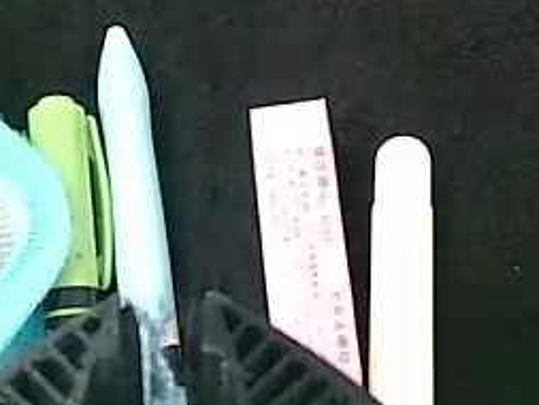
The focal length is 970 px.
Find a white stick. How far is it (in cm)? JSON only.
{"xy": [401, 258], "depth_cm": 19.6}
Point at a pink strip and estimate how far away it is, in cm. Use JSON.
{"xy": [301, 248], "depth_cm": 19.7}
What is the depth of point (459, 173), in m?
0.204
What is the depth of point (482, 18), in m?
0.214
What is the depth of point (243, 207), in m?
0.207
